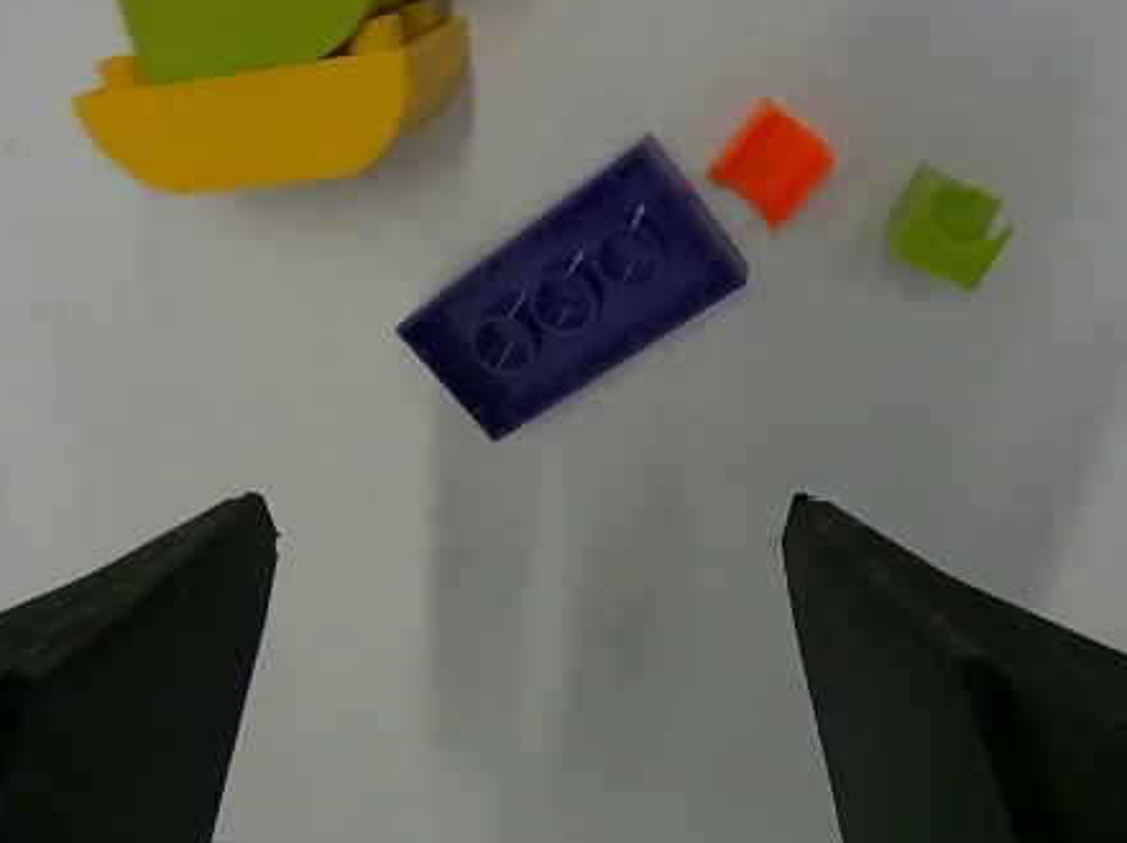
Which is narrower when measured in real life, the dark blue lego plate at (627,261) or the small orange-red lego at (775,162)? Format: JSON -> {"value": "small orange-red lego"}
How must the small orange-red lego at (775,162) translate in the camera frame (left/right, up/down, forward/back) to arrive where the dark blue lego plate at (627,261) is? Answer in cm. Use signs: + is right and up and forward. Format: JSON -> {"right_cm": -2.5, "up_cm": -1.6, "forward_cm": 1.4}
